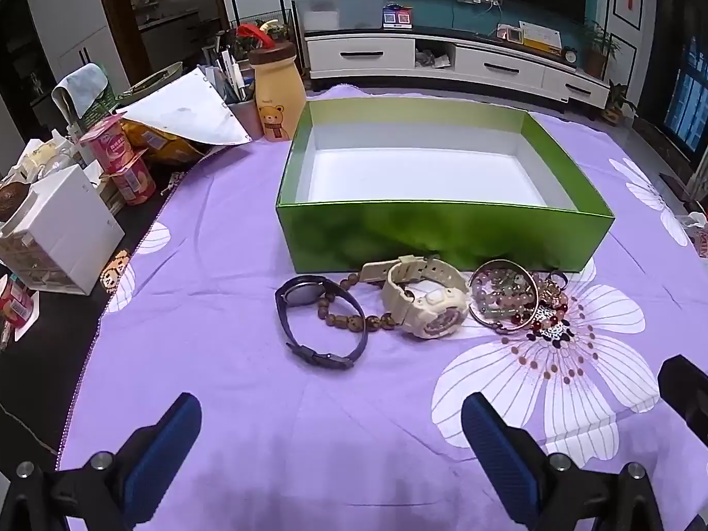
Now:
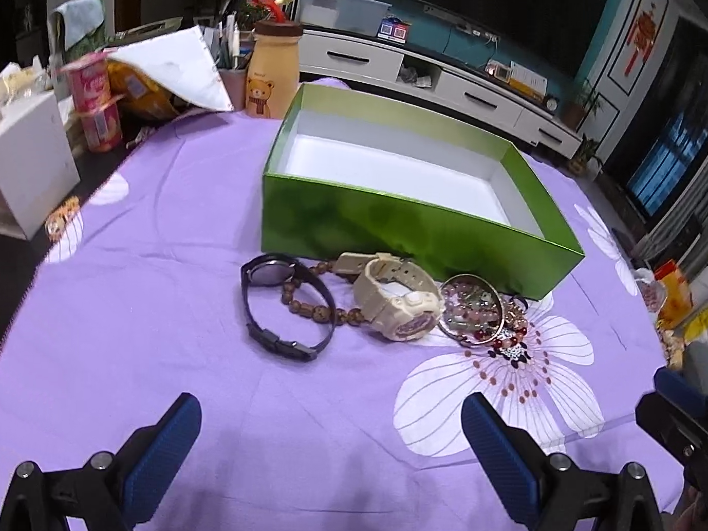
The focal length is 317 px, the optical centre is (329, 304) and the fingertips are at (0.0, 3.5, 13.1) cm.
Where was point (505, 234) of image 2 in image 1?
[529, 213]
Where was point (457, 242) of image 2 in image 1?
[483, 230]
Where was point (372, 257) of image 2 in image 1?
[395, 262]
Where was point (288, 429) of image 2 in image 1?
[332, 432]
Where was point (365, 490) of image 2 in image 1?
[406, 484]
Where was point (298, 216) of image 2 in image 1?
[324, 234]
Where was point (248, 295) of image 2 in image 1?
[287, 316]
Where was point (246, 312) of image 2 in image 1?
[285, 332]
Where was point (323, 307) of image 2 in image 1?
[356, 317]
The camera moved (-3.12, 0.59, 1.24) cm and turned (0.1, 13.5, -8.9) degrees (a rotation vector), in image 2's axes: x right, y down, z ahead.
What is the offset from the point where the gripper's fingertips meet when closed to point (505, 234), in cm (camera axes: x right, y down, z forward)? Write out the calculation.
In image 1: (529, 213)
Lens distortion: too large to triangulate
Depth by eye ~ 20.5 cm
Right of the camera ~ 13.1 cm
Down from the camera ~ -5.2 cm
Offset = (right, down, depth) - fingertips = (13.1, -5.2, 20.5) - (0.0, 3.5, 13.1) = (13.1, -8.7, 7.4) cm
Is that point where the fingertips would close? no
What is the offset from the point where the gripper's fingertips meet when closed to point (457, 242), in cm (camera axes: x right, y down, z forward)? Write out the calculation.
In image 1: (483, 230)
Lens distortion: too large to triangulate
Depth by eye ~ 21.7 cm
Right of the camera ~ 9.4 cm
Down from the camera ~ -4.5 cm
Offset = (right, down, depth) - fingertips = (9.4, -4.5, 21.7) - (0.0, 3.5, 13.1) = (9.4, -8.0, 8.6) cm
Is that point where the fingertips would close? no
